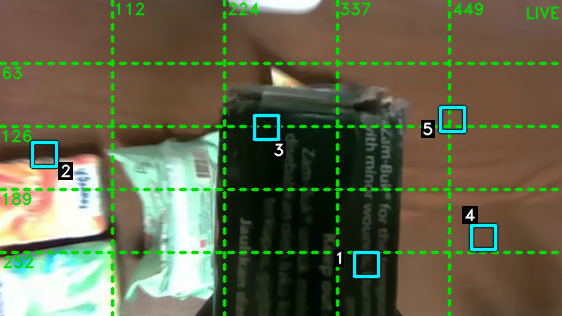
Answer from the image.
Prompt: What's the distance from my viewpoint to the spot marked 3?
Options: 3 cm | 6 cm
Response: 6 cm

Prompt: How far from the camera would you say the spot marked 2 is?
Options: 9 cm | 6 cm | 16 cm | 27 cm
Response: 27 cm

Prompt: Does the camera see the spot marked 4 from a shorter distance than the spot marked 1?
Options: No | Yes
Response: No

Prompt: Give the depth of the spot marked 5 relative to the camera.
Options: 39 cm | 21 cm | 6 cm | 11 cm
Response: 39 cm

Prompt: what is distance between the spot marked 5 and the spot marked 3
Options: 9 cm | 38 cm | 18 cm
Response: 38 cm

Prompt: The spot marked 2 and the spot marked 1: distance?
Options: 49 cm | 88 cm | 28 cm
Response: 28 cm

